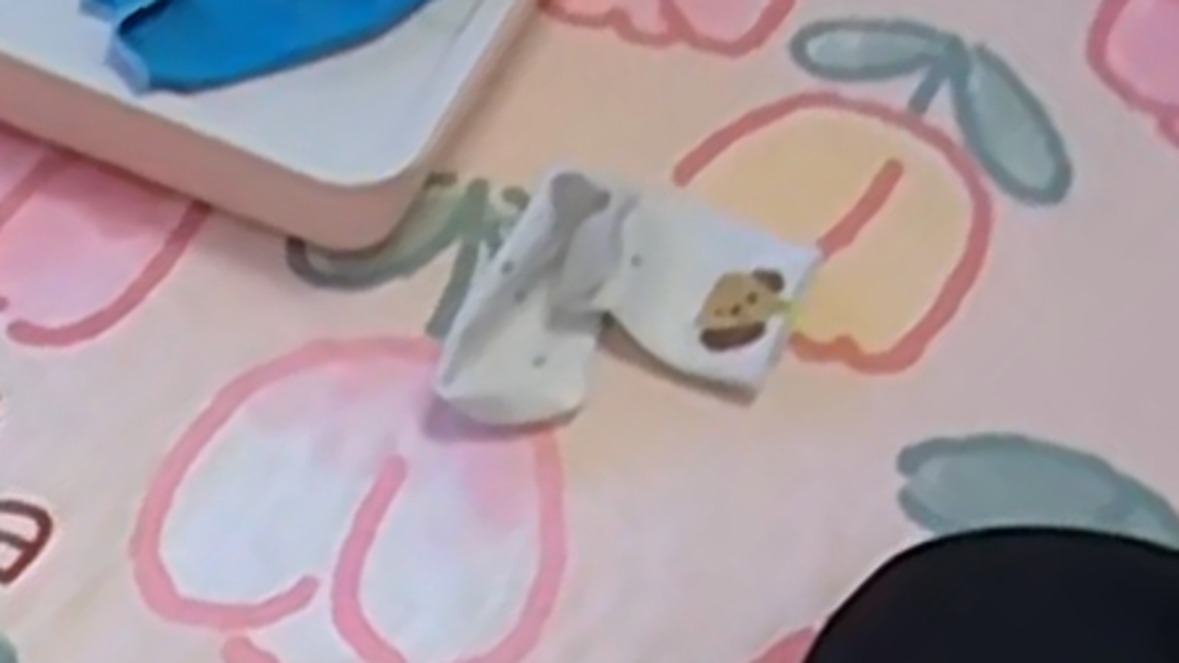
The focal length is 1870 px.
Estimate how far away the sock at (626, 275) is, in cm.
68.2
